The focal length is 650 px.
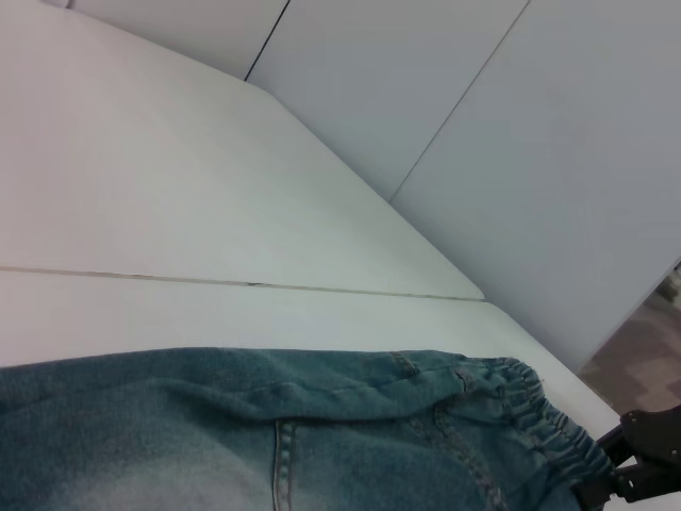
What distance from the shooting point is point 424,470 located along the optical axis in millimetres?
408

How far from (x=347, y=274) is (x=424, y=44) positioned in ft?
1.69

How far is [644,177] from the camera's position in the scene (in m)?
0.82

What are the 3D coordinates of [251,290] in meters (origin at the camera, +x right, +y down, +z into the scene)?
(-0.066, 0.025, 0.520)

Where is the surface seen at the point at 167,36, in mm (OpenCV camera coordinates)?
(-265, -356, 1047)

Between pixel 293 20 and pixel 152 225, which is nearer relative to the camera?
pixel 152 225

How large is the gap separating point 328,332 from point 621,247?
48.5 cm

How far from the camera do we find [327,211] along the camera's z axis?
2.648ft

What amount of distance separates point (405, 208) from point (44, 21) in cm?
56.0

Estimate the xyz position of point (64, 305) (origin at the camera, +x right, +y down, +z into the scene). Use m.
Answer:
(-0.154, 0.027, 0.375)

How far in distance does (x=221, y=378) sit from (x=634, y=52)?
2.385 ft

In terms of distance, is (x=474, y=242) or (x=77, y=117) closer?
(x=77, y=117)

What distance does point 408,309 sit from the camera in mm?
682

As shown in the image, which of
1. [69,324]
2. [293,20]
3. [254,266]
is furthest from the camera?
[293,20]

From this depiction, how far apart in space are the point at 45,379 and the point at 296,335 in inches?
8.63

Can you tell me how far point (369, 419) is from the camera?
0.43m

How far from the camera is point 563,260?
0.88 meters

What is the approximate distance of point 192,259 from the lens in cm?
50.5

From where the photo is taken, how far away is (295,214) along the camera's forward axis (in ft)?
2.40

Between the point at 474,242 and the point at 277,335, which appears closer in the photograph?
the point at 277,335

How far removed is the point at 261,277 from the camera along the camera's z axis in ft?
1.80

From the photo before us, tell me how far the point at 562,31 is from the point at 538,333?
415 millimetres

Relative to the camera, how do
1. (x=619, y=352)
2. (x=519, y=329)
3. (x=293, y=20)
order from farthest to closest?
1. (x=619, y=352)
2. (x=293, y=20)
3. (x=519, y=329)
